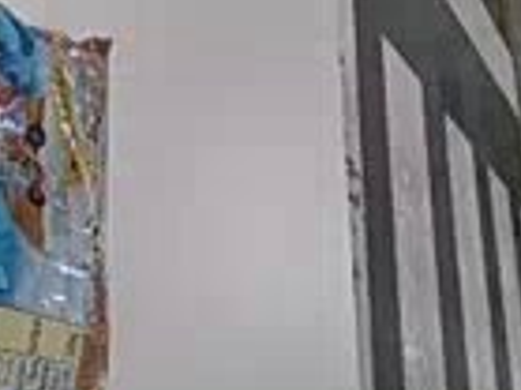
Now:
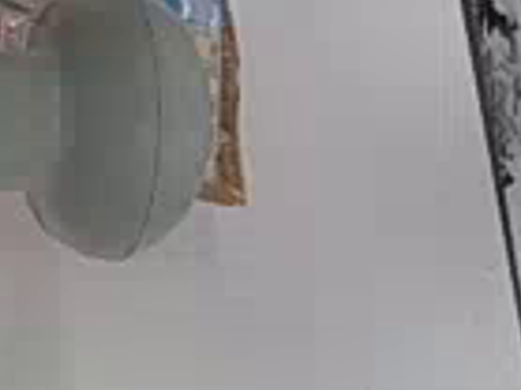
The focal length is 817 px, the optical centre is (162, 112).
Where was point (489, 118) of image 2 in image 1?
hidden
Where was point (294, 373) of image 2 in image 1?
out of view
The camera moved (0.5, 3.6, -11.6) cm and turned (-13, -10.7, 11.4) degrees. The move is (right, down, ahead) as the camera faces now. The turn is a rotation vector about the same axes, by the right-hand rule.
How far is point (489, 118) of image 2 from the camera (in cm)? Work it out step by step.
Match in image 1: hidden, so can't triangulate
Depth by eye ≈ 239.6 cm
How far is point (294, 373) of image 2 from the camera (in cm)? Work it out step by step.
Match in image 1: out of view, so can't triangulate
Depth by eye ≈ 42.7 cm
